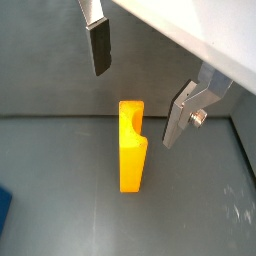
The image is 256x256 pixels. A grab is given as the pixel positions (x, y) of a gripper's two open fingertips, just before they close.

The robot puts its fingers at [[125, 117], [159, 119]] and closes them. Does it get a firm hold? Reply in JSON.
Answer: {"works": false, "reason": "finger_hits_object"}

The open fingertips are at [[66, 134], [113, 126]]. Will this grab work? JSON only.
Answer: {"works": false, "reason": "finger_hits_object"}

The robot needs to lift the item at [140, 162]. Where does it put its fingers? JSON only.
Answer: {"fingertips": [[105, 144], [152, 136]]}

